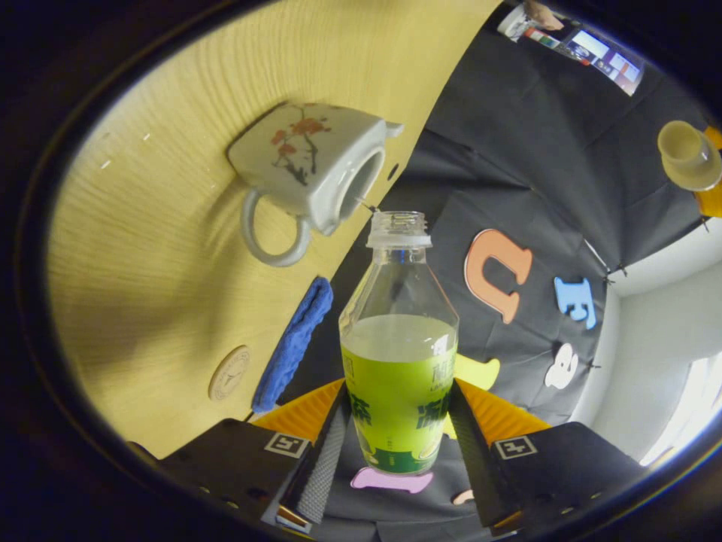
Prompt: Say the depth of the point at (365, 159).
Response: Maybe 9.2 cm.

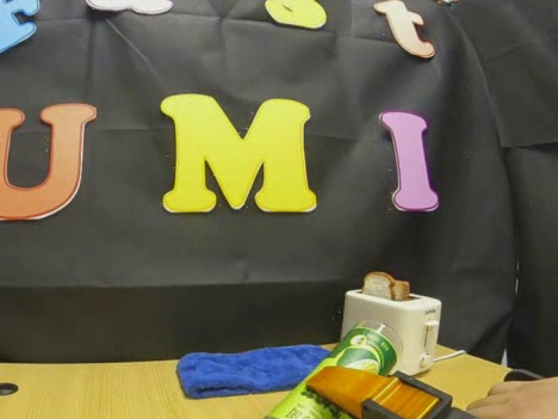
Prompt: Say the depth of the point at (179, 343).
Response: Maybe 65.7 cm.

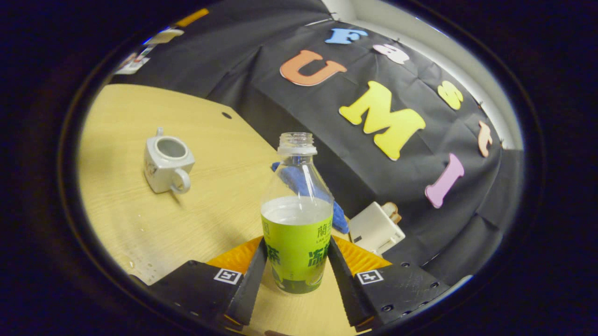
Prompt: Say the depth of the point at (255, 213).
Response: Maybe 28.4 cm.

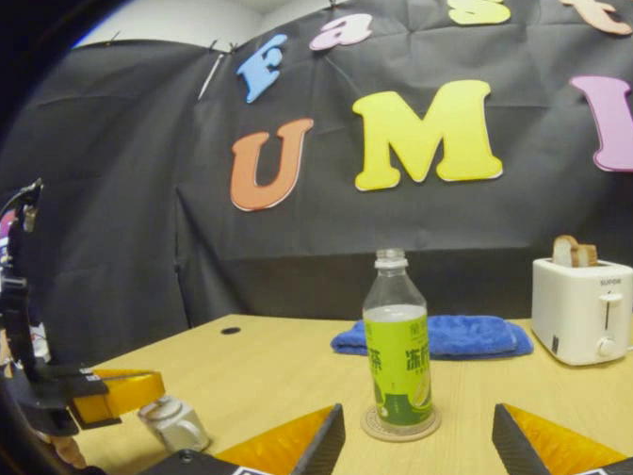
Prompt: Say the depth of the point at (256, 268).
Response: Maybe 90.9 cm.

